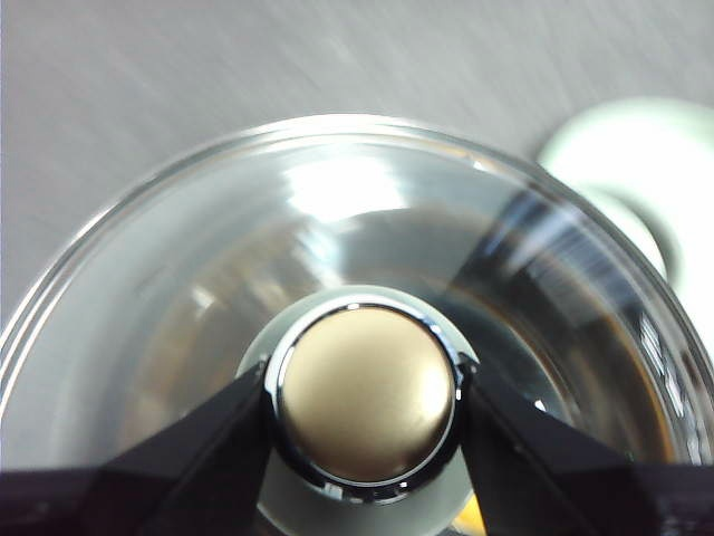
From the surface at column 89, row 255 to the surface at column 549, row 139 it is 357 mm.
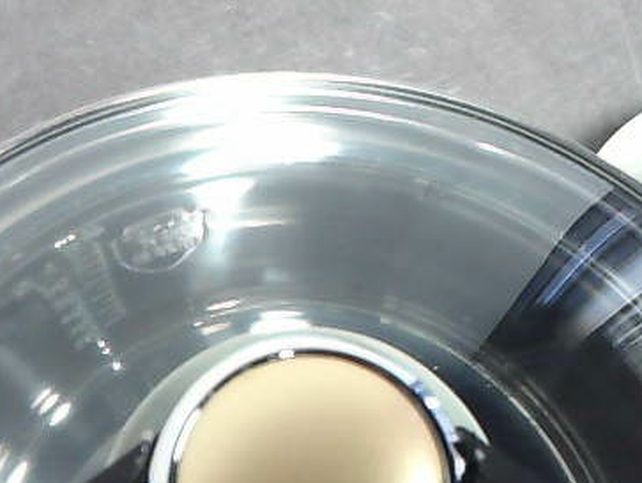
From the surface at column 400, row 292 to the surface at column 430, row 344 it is 17 mm.
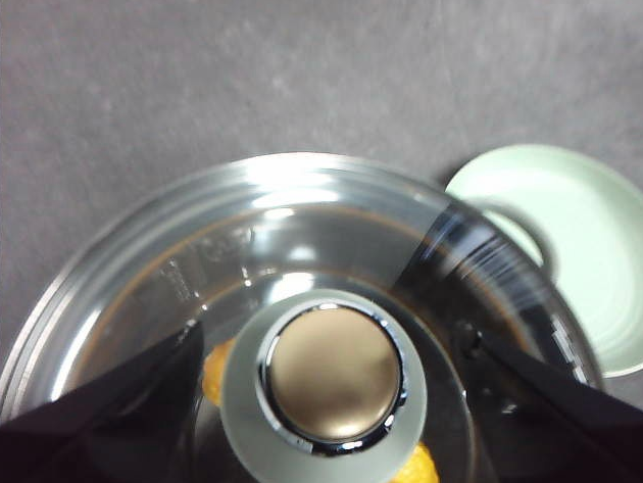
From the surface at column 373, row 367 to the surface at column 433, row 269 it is 117 mm.
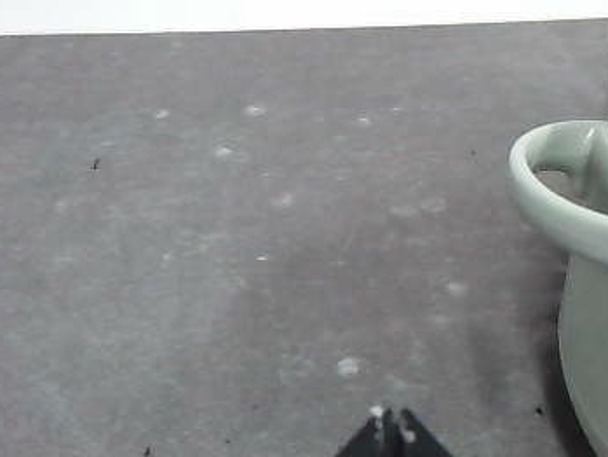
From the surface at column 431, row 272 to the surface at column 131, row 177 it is 207 mm.
